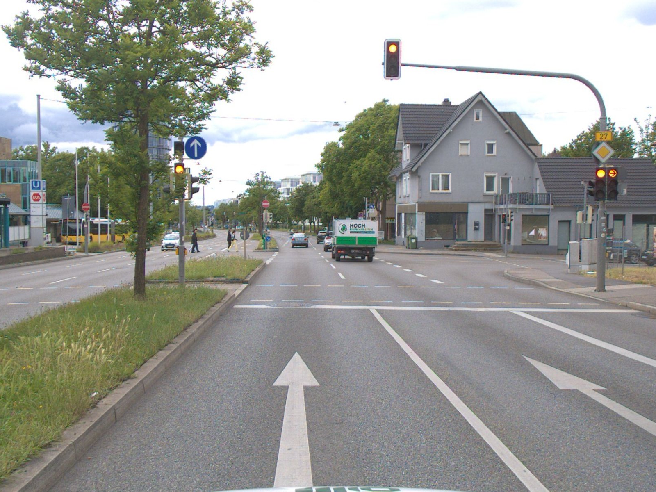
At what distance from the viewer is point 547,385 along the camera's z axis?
706cm

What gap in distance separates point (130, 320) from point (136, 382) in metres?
2.47

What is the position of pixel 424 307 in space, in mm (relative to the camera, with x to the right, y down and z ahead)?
(2065, 1259, 14233)

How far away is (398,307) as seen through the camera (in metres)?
14.2

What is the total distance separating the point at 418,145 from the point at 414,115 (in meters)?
2.83

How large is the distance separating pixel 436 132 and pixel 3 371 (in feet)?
175

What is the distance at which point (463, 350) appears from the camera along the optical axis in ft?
30.5

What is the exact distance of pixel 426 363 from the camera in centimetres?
814

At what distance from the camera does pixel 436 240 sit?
176 feet

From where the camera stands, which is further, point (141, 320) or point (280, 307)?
point (280, 307)

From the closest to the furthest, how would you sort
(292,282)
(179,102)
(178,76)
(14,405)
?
1. (14,405)
2. (178,76)
3. (179,102)
4. (292,282)

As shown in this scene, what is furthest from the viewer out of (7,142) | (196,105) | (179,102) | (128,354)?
(7,142)

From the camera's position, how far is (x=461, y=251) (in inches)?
1931

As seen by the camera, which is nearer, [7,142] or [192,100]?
[192,100]

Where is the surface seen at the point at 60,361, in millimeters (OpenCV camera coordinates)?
(-2650, 1086, 6507)

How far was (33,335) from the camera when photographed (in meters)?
8.01

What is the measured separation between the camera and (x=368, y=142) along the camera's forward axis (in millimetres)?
69697

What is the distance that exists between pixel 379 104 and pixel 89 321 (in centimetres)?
6636

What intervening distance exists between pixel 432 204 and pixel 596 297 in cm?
3685

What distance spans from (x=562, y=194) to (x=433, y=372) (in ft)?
152

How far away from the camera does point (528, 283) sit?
2144cm

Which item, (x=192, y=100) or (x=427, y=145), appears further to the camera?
(x=427, y=145)

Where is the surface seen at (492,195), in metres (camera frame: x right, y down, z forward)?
(13.29, -3.87, 53.75)
